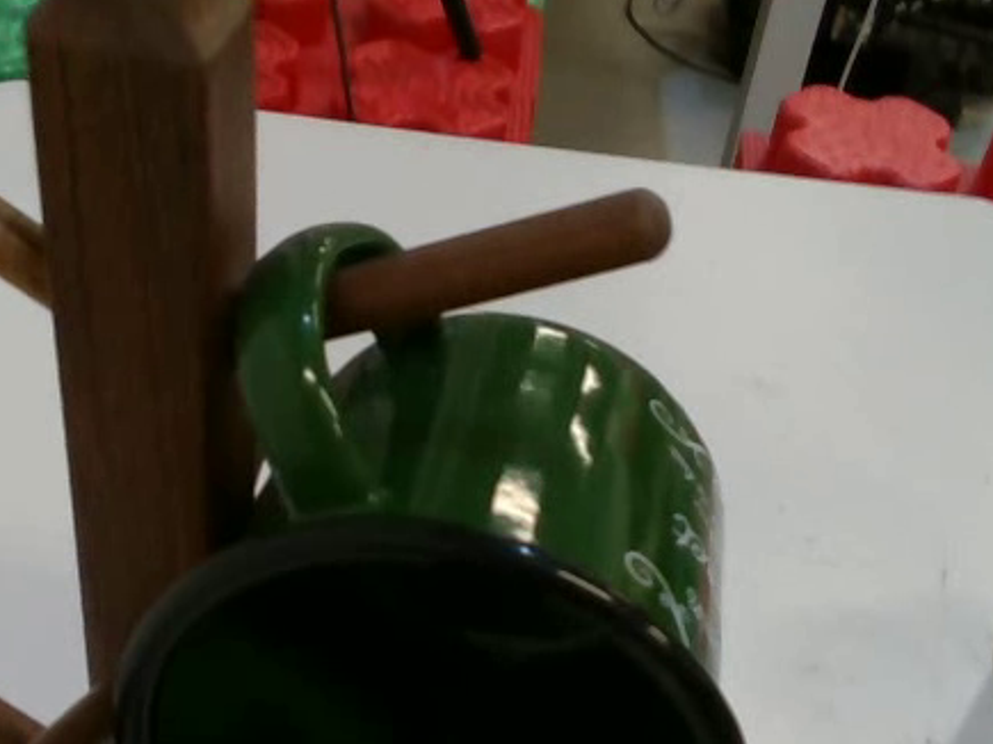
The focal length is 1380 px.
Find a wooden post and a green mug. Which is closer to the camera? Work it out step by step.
Wooden post: at (140, 39), depth ≈ 16.3 cm
Green mug: at (469, 667), depth ≈ 22.4 cm
Compare the depths: 16.3 < 22.4
Answer: wooden post
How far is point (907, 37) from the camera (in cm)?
199.5
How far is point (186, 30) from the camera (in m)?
0.164
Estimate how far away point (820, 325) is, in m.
0.709
